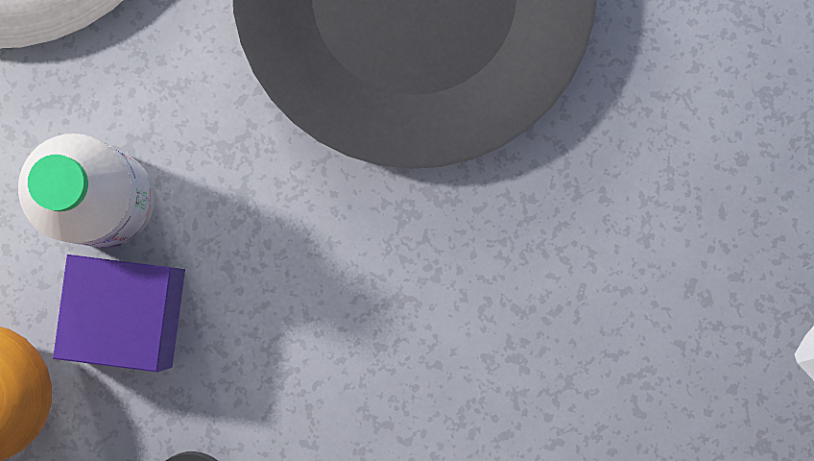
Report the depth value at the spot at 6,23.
Around 97.9cm.
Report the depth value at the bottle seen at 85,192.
Around 85.9cm.
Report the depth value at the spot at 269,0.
Around 98.2cm.
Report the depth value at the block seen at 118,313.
Around 92.7cm.
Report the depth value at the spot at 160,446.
Around 98.5cm.
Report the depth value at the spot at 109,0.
Around 97.6cm.
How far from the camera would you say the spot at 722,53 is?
Around 99.6cm.
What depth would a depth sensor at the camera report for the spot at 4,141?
Around 99.3cm.
